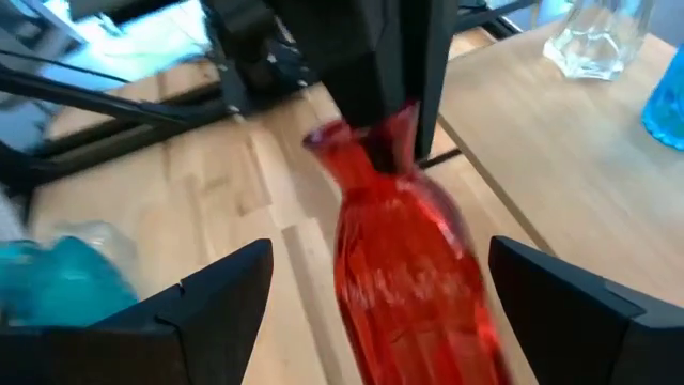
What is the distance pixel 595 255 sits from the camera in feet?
0.658

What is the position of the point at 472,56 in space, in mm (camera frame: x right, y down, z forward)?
(110, -122, 307)

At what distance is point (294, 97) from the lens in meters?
0.531

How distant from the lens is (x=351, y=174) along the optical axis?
0.099 metres

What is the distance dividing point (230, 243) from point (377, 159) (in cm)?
35.2

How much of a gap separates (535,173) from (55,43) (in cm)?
180.1

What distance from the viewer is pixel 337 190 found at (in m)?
0.427

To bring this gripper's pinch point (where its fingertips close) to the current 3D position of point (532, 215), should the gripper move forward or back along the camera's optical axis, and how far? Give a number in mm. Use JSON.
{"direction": "forward", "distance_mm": 110}

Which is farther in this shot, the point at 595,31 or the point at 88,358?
the point at 595,31

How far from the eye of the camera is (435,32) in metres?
0.103

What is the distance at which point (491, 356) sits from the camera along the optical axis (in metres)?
0.100

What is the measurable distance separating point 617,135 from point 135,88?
678mm

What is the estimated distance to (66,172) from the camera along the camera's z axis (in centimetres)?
50.2

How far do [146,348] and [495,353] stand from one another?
0.301 feet

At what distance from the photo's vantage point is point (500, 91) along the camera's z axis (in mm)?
280

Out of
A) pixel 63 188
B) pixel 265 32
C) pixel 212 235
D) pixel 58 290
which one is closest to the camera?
pixel 58 290

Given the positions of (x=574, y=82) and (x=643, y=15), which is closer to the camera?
(x=643, y=15)

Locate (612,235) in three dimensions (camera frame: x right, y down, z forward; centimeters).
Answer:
(15.7, 2.5, 20.5)

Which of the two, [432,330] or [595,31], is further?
[595,31]

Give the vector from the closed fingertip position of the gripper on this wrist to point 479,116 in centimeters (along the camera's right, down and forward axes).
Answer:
(9.1, -7.8, 16.0)

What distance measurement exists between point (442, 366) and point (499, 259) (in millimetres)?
35

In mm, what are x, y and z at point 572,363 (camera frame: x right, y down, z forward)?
(47, 36, 72)

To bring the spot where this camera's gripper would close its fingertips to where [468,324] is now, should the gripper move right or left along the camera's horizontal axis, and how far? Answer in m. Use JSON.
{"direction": "right", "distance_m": 0.024}

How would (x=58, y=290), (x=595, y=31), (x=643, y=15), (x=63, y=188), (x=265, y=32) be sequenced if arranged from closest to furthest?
(x=643, y=15), (x=595, y=31), (x=58, y=290), (x=265, y=32), (x=63, y=188)

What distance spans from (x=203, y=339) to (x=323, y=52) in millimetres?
81

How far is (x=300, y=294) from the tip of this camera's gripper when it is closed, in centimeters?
27.5

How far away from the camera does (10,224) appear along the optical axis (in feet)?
1.457
